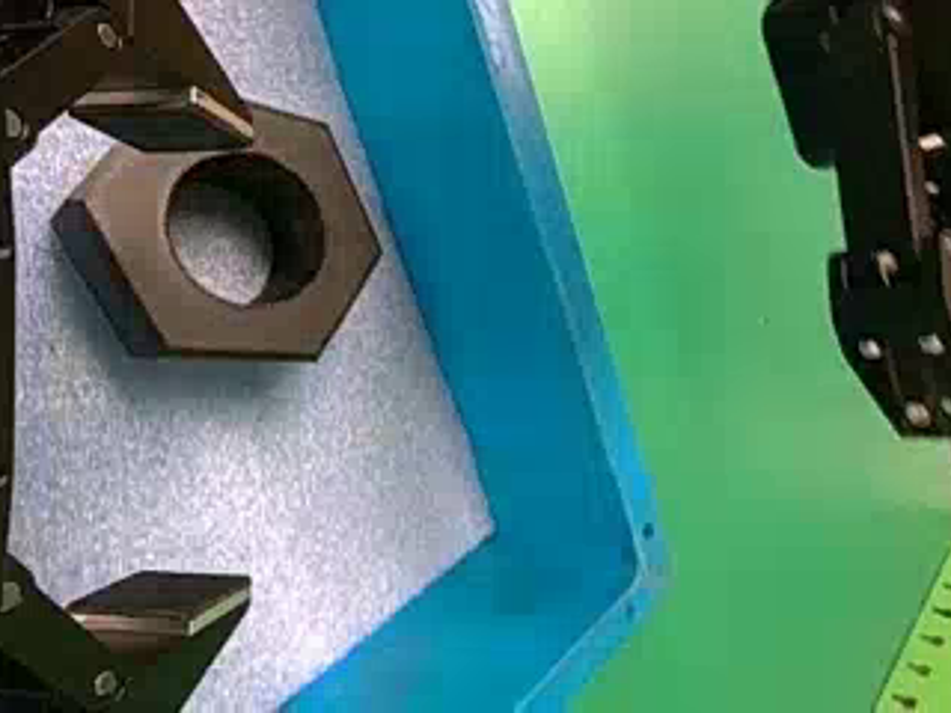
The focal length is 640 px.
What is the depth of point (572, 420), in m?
0.278
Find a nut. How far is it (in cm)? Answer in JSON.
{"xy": [283, 173], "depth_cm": 24.3}
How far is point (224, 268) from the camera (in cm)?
25.6
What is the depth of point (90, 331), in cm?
22.2
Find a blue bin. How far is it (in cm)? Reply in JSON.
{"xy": [494, 646], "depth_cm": 26.8}
